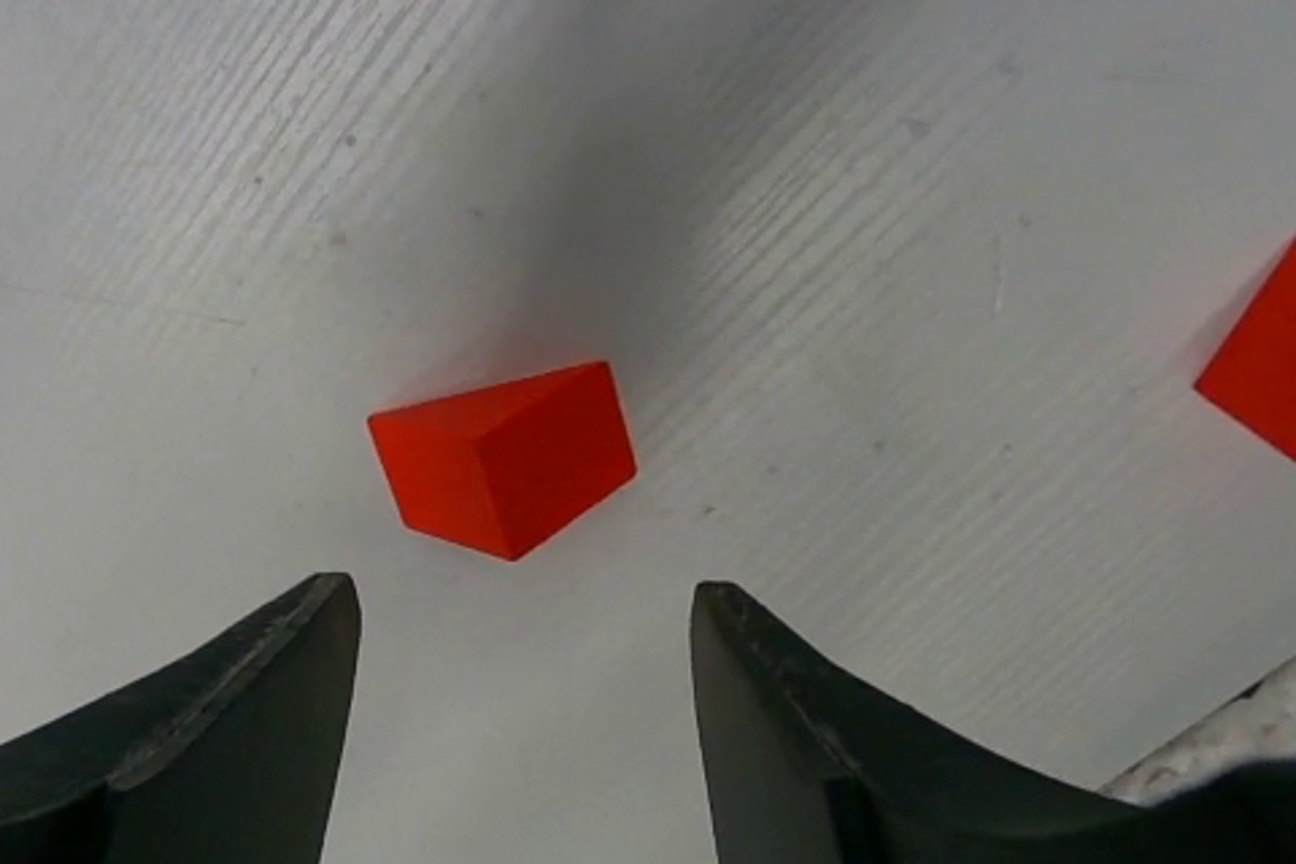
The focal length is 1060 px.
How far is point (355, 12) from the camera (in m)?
0.170
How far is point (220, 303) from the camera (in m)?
0.192
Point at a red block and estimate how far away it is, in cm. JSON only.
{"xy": [498, 465], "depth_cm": 18.4}
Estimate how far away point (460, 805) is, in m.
0.247
